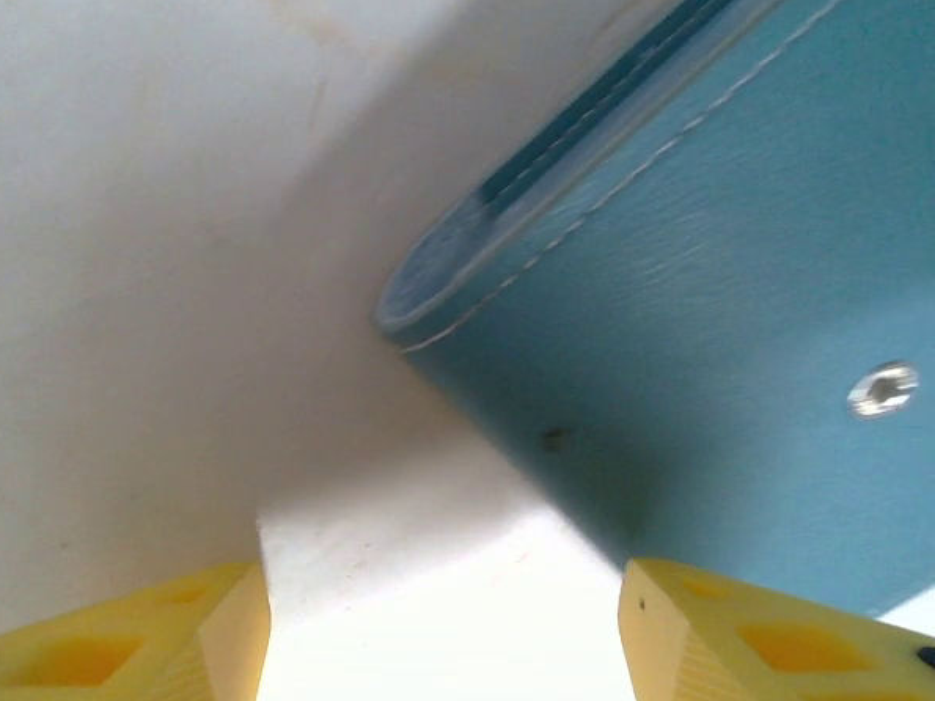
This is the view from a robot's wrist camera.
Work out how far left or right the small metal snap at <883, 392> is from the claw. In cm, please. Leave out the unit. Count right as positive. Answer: +6.0
